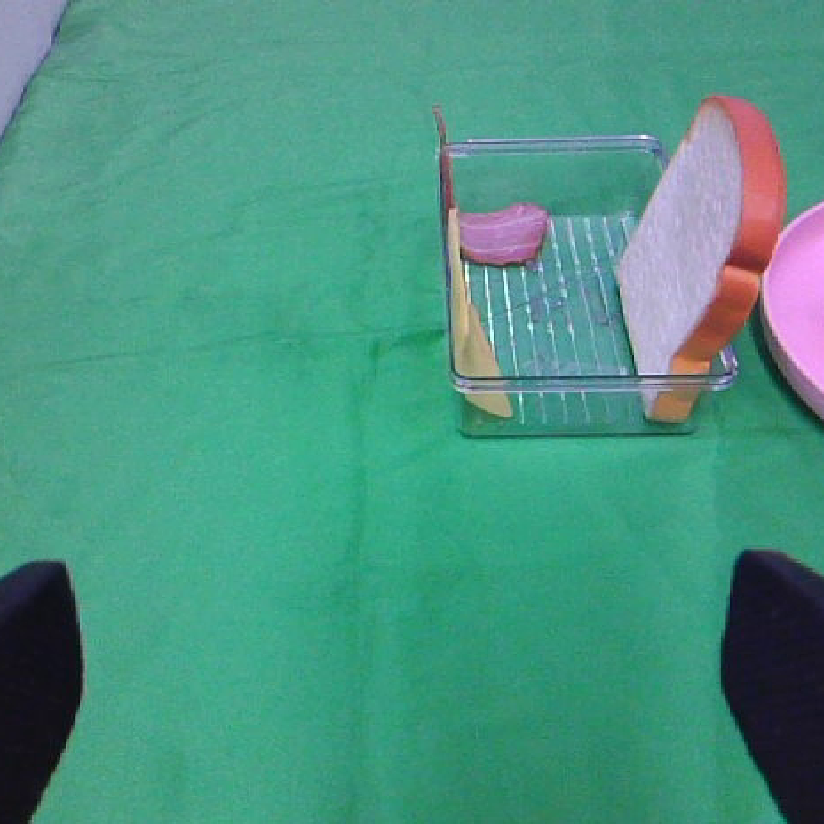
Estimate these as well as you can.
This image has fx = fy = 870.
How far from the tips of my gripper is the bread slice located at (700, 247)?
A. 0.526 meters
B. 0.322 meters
B

